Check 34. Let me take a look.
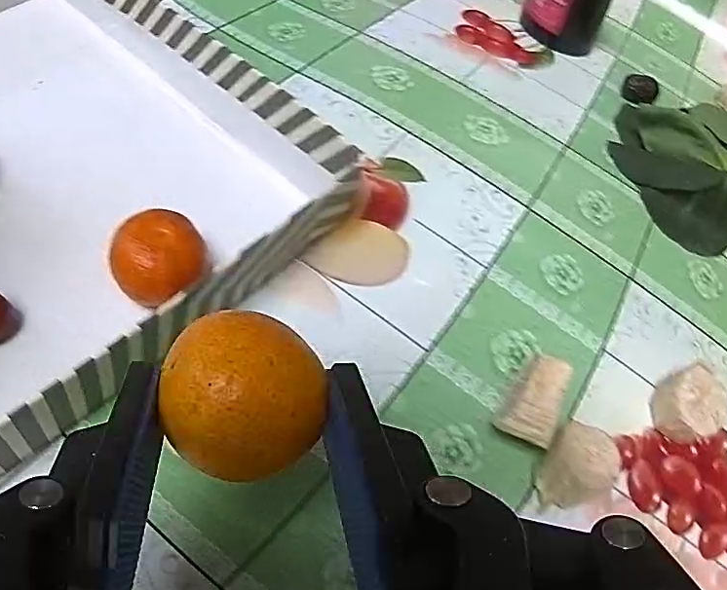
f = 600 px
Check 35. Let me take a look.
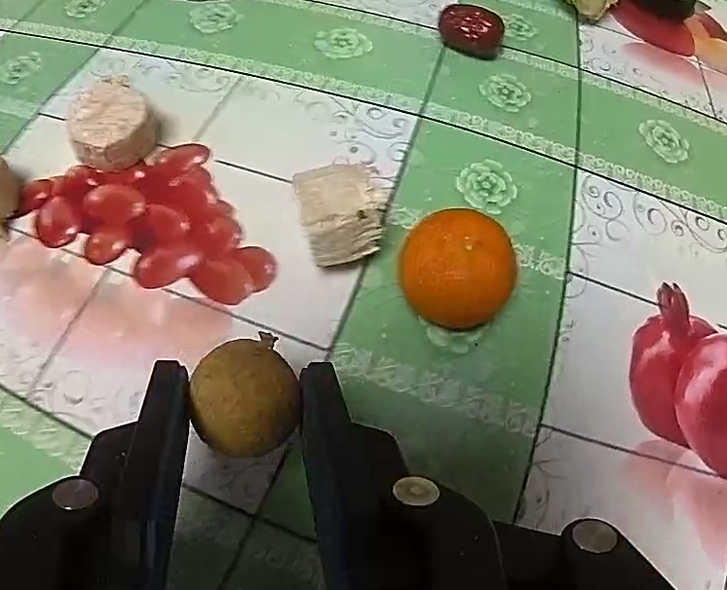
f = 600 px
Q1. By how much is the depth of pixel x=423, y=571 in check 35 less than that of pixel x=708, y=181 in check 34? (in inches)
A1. 7.8 in

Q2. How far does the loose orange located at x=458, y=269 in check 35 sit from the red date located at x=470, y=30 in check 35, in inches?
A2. approximately 4.7 in

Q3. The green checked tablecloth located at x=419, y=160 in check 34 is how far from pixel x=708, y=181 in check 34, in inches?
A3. approximately 6.1 in

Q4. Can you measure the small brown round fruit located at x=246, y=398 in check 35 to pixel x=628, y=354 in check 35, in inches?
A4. approximately 4.4 in

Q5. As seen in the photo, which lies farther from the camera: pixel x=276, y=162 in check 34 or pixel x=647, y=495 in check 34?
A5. pixel x=276, y=162 in check 34

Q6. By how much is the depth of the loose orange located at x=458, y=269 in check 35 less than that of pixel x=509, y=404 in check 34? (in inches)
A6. 2.0 in

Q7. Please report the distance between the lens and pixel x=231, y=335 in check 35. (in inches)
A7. approximately 6.1 in

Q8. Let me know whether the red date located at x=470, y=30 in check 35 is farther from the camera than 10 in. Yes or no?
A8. no

